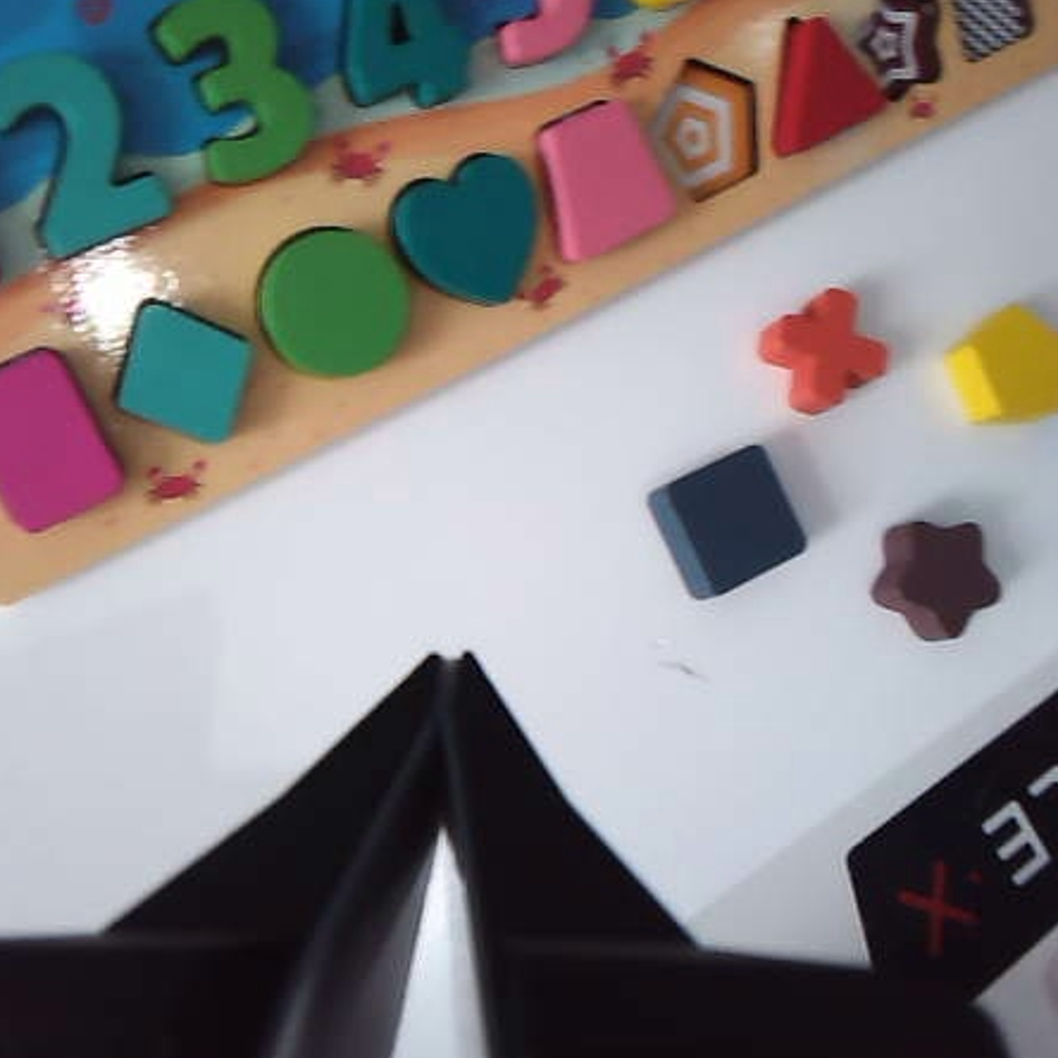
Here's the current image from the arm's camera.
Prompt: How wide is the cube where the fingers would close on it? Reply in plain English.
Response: About 1.4 in.

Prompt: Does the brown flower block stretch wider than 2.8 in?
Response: no

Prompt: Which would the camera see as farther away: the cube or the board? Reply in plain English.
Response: Probably the cube.

